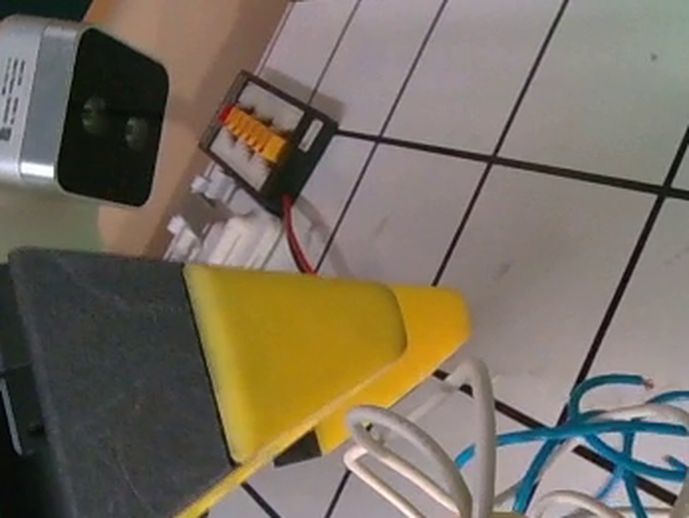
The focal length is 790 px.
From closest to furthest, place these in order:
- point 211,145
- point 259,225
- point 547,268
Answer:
point 547,268, point 259,225, point 211,145

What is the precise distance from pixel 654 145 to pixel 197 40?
470mm

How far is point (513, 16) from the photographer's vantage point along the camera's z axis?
0.395 m

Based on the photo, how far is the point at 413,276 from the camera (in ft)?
1.238

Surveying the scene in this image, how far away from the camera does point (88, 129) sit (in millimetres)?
206

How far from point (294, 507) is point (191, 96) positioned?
0.406 meters

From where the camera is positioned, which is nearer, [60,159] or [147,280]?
[147,280]

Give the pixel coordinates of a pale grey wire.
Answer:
(398, 429)

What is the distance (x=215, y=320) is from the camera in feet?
0.443

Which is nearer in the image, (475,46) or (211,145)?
(475,46)

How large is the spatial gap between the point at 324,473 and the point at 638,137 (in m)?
0.209

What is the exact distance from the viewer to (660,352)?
10.14 inches

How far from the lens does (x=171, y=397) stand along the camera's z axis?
0.136 meters

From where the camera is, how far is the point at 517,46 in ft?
1.256

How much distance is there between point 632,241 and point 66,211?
19.3 cm

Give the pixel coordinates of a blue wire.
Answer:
(618, 380)

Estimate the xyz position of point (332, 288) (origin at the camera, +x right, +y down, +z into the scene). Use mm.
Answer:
(-2, 5, 145)

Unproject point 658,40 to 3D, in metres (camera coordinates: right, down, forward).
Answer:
(0.129, -0.091, 0.311)

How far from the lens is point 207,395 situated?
0.441ft
